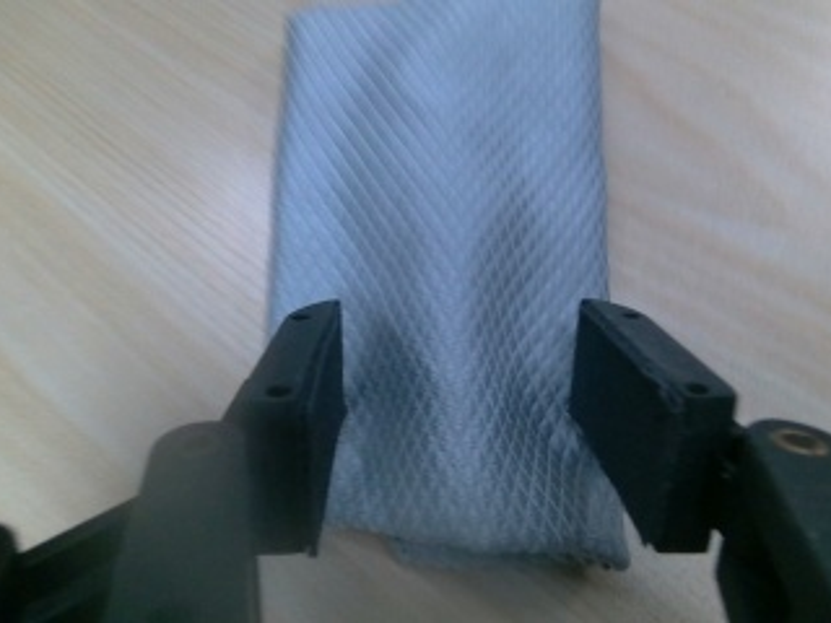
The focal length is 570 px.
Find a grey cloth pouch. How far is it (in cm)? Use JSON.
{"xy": [442, 170], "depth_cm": 13.6}
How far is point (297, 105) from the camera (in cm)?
14.4
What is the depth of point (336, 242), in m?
0.13
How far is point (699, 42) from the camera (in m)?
0.15
